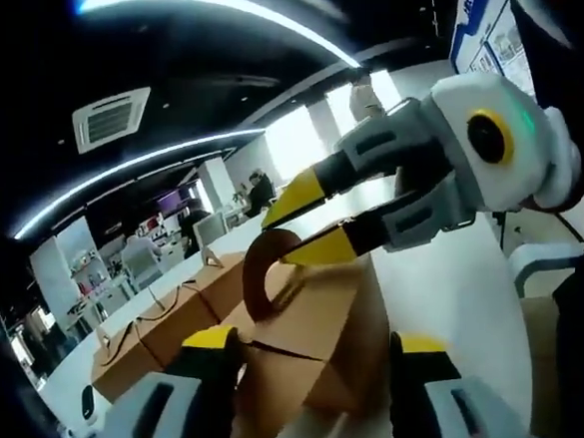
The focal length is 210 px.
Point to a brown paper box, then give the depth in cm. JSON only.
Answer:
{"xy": [308, 314], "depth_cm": 10.4}

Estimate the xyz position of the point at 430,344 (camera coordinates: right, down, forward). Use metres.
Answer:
(0.062, 0.056, 0.067)

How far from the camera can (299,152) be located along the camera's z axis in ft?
15.682

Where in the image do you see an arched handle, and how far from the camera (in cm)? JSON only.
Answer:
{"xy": [256, 279], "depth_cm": 11.8}

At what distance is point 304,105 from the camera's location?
14.132 ft

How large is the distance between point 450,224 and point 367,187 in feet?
2.585

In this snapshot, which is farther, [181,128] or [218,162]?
[218,162]

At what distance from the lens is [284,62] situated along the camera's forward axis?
2.630 meters

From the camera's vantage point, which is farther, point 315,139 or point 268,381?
point 315,139

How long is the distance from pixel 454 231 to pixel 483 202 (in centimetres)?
23.5

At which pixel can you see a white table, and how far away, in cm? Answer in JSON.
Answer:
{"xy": [453, 279], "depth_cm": 17.3}

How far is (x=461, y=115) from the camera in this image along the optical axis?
2.59 inches

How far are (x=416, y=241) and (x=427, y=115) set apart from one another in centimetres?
7.7

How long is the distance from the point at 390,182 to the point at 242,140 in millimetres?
5171

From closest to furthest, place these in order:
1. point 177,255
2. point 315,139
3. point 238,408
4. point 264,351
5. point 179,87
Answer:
point 238,408, point 264,351, point 179,87, point 177,255, point 315,139

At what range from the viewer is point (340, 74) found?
3.451 m

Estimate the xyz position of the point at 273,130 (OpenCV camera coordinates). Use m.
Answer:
(-0.499, -2.217, 4.913)

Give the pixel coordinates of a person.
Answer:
(365,95)

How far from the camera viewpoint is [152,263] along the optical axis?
2.171m

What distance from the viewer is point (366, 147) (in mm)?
111

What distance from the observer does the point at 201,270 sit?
281 mm
